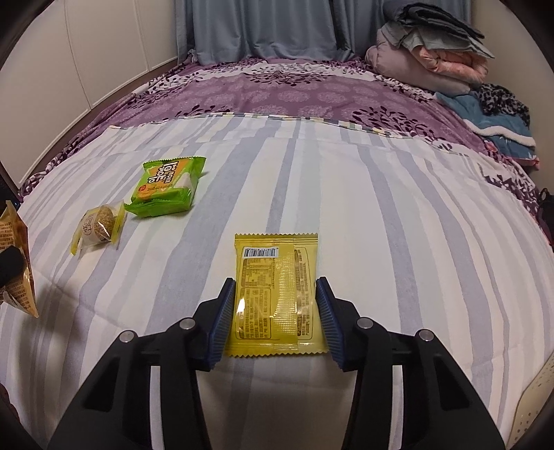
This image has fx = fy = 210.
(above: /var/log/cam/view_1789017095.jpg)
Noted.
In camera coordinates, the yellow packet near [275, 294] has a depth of 113 mm.
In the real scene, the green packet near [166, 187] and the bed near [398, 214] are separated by 210 mm, point to point.
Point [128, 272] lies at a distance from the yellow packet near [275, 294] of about 121 mm.
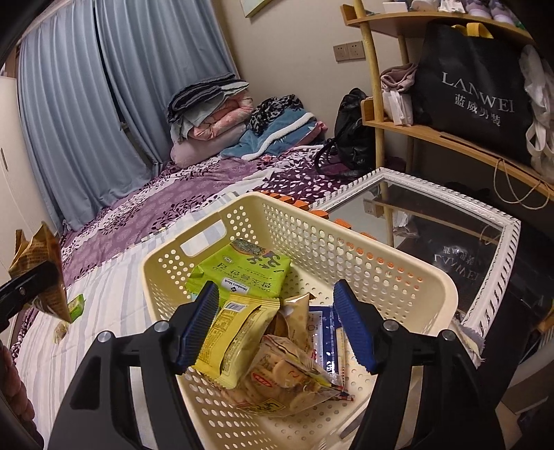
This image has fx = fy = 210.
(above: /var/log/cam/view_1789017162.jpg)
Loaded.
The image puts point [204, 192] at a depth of 911 mm.
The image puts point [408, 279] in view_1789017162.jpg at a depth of 148 mm.
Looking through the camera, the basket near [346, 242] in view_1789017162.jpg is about 191 mm away.
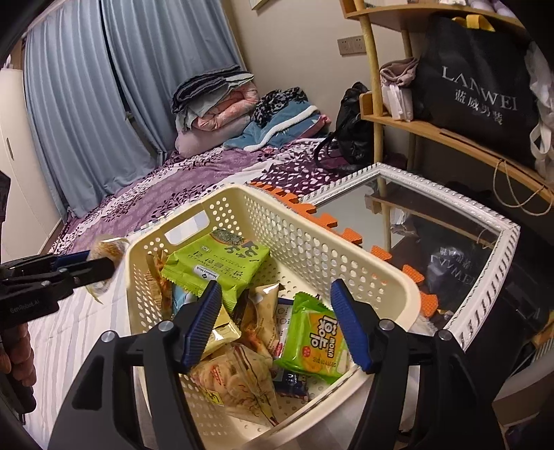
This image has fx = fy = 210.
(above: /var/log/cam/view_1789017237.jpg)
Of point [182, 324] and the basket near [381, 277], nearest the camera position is point [182, 324].
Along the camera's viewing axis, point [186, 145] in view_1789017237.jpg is 1257 mm out.
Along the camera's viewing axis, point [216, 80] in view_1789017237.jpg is 1031 mm out.
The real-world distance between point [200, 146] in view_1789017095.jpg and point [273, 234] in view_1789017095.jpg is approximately 208 mm.
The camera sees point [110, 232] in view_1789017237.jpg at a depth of 784 mm.
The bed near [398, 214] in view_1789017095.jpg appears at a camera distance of 171 mm.
